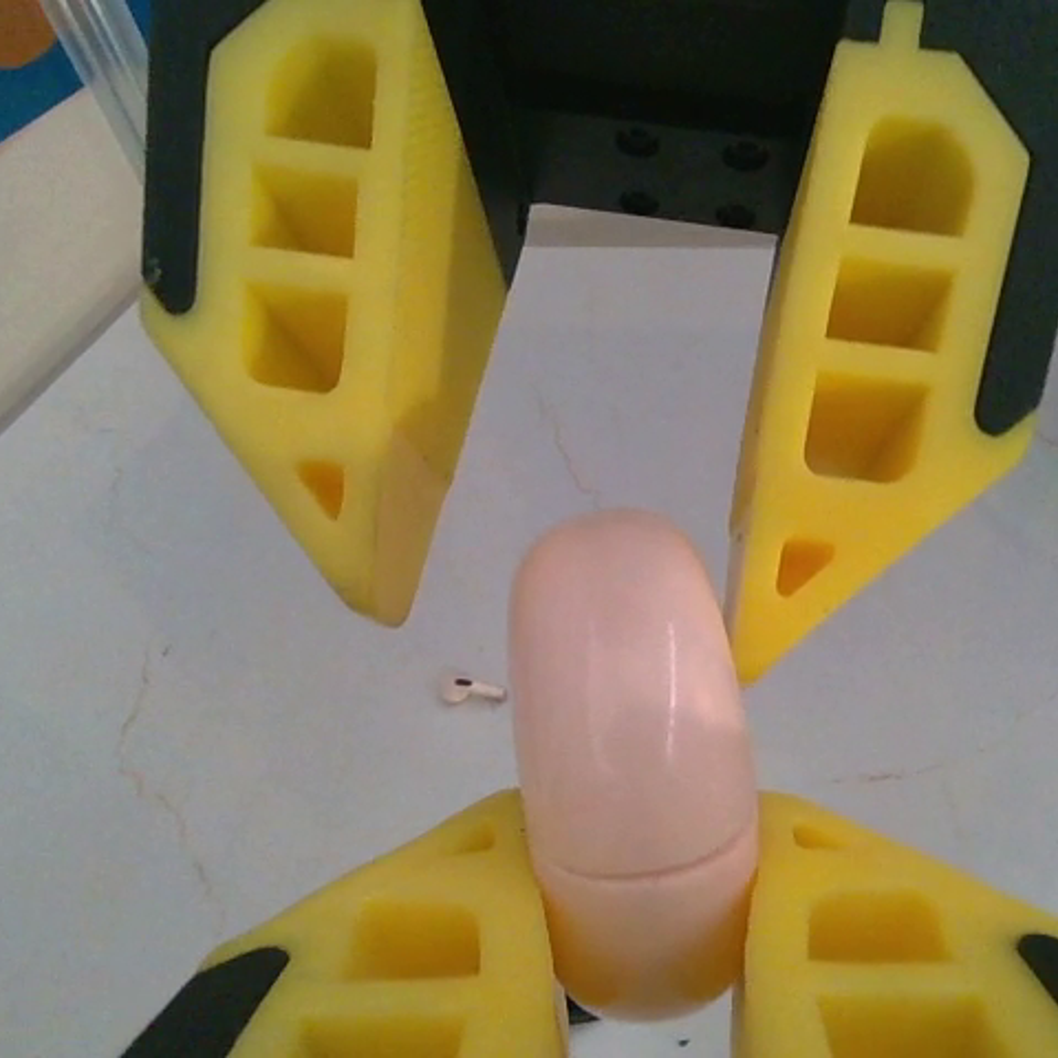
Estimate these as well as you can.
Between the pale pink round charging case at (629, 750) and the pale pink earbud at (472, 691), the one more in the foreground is the pale pink round charging case.
